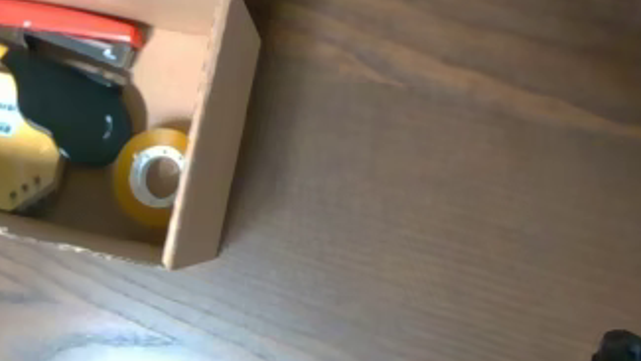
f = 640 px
**Give me the depth of pixel (241, 233). [cm] No need to be exact. Tell me briefly.**
Pixel (241, 233) lies at roughly 37 cm from the camera.

**What's the depth to pixel (608, 154) in cm? No need to be exact. Tell me briefly.**
Measured from the camera, pixel (608, 154) is 37 cm away.

**Say how far pixel (14, 176) is from pixel (608, 154). [cm] No need to be exact. Tell me briefly.**
The estimated distance from pixel (608, 154) to pixel (14, 176) is 34 cm.

**Where along the depth axis is pixel (146, 111), counting from the camera in cm? No need to be exact. Tell me briefly.**
Pixel (146, 111) sits 38 cm from the camera.

**Checking: how far is pixel (14, 176) from my camera right now in cm? No need to be exact. Tell me briefly.**
Measured from the camera, pixel (14, 176) is 36 cm away.

